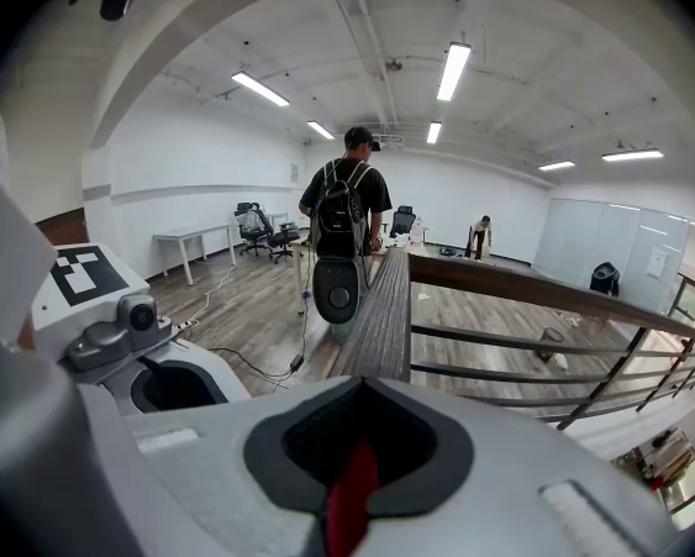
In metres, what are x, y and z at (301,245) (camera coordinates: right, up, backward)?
(-0.380, 0.278, -1.542)

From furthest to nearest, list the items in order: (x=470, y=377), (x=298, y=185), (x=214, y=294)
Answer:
(x=298, y=185)
(x=214, y=294)
(x=470, y=377)

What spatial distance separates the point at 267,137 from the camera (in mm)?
3812

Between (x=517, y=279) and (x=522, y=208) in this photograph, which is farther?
(x=522, y=208)

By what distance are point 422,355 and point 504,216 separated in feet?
17.418

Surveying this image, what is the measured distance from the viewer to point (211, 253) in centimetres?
336.8

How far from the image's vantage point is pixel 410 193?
4827 mm

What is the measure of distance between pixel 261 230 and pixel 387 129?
3.982 meters

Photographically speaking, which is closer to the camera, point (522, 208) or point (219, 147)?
point (219, 147)

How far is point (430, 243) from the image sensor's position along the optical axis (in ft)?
16.486

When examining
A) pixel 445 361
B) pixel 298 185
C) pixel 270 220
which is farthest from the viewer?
pixel 298 185

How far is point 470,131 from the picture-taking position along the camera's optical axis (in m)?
3.436

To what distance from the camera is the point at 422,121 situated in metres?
3.581

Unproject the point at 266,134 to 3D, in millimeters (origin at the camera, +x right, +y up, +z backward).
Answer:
(-1984, 3442, -3738)

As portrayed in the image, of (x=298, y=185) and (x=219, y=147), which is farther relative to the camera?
(x=298, y=185)

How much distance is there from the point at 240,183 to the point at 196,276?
224.3 centimetres

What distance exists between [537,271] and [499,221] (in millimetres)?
1840

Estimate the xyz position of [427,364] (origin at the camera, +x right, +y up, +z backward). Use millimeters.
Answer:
(282, -307, -590)

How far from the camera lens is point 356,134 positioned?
1.024m

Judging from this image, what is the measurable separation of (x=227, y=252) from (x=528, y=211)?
25.692 feet

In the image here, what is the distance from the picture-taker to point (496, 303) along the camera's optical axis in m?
2.144

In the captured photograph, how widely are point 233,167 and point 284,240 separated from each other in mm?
2107

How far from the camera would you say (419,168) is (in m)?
4.587
